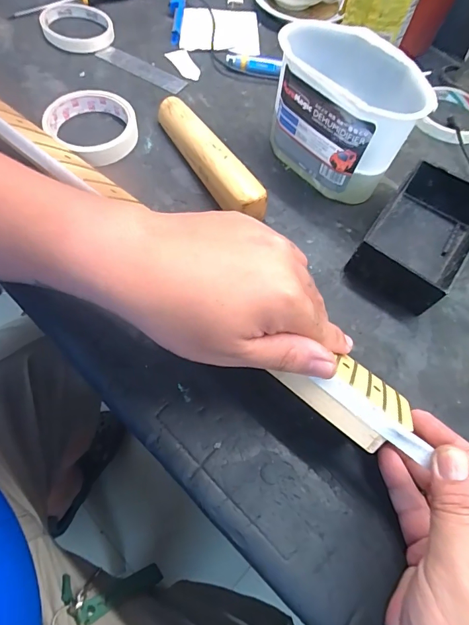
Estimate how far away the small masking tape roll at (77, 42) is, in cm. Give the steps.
Opposite edges: (39, 24), (113, 25)
Actual size ~ 9.0 cm
Size in pixels = sqrt((113 - 39)**2 + (25 - 24)**2) = 74 px
Focal length ~ 380 px
Depth = focal length * actual size / size in pixels = 380 * 9.0 / 74 = 46.2 cm
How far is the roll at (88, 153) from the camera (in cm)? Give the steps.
Opposite edges: (42, 128), (138, 128)
Actual size ~ 9.7 cm
Size in pixels = 138 - 42 = 96 px
Depth = focal length * actual size / size in pixels = 380 * 9.7 / 96 = 38.4 cm
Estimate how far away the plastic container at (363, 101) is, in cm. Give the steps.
Opposite edges: (353, 26), (353, 204)
Actual size ~ 16.4 cm
Size in pixels = 204 - 26 = 178 px
Depth = focal length * actual size / size in pixels = 380 * 16.4 / 178 = 35.0 cm
